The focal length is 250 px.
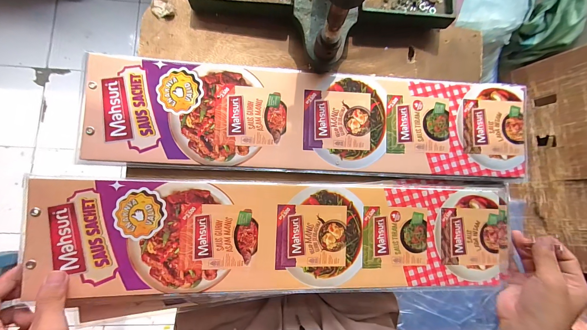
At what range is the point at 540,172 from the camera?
103.5 cm

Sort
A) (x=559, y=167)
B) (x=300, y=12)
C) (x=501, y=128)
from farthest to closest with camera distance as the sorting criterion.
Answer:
(x=559, y=167), (x=501, y=128), (x=300, y=12)

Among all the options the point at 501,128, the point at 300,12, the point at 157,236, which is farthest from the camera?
the point at 501,128

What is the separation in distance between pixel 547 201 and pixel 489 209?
39.37 inches

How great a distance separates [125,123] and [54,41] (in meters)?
1.252

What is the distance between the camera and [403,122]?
13.49 inches

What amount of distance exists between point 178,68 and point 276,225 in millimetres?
230

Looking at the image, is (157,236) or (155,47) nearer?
(157,236)

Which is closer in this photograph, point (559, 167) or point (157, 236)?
point (157, 236)

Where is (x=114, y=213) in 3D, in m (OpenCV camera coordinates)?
(-0.198, 0.054, 0.280)

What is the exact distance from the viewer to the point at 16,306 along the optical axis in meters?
0.265

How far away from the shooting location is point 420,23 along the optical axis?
1.165 ft

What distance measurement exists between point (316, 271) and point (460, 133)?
271 mm

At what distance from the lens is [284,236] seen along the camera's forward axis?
0.313 metres

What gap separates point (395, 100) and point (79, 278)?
43.1 centimetres

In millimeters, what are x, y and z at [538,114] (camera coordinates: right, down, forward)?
(1003, -205, 1033)

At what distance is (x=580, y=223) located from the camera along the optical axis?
955 millimetres

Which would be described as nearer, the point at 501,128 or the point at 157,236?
the point at 157,236

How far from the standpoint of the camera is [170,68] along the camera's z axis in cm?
31.4

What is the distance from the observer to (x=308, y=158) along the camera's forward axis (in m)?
0.326

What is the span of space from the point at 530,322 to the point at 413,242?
0.480 feet

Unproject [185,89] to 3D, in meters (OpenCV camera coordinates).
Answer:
(-0.134, -0.094, 0.314)

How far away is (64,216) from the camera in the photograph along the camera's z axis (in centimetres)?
27.2
